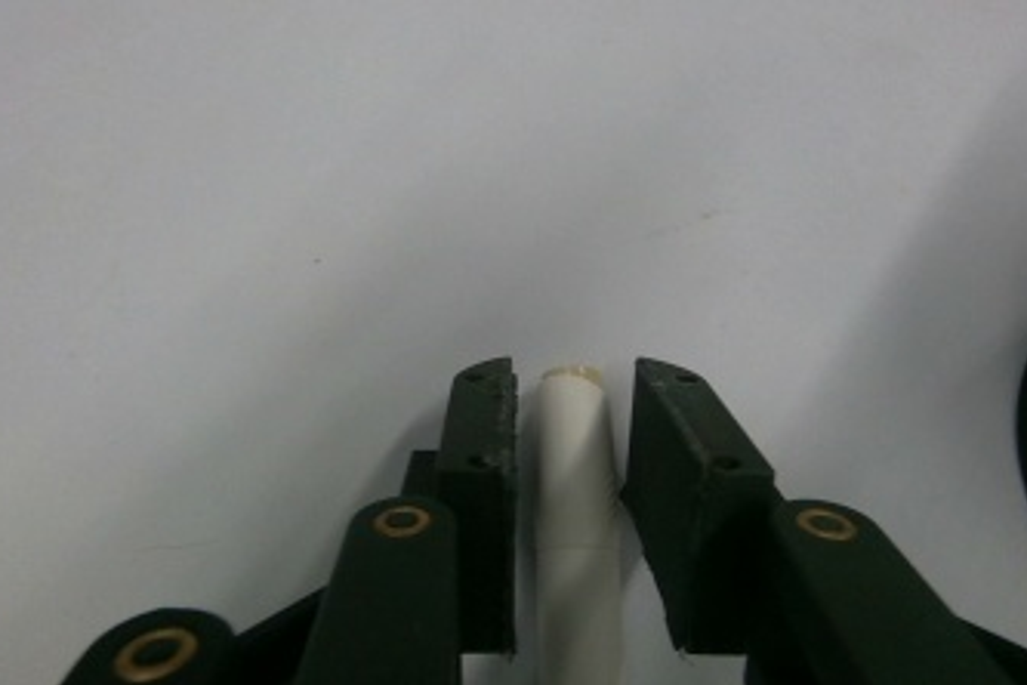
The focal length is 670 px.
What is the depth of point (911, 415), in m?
0.119
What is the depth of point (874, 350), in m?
0.123
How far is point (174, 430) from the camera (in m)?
0.115
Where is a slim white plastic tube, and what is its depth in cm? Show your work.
Location: (581, 634)
Endpoints: (539, 555), (619, 553)
Size in the image = √((619 − 539)² + (555 − 553)²) = 80 px
Real size ≈ 1.1 cm
Depth = focal length × real size ÷ size in the image = 670 × 1.1 ÷ 80 = 9.2 cm
